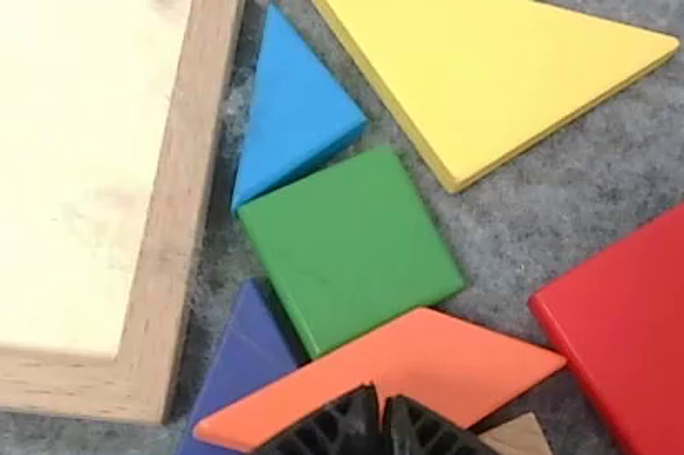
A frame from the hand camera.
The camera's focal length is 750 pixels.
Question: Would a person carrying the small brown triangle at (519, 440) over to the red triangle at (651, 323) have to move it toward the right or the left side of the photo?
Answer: right

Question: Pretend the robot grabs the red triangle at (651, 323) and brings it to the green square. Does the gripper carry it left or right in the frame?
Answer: left

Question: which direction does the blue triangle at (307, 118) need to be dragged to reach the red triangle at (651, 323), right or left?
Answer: right

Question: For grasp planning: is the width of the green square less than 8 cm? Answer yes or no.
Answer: yes

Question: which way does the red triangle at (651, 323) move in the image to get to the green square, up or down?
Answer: up

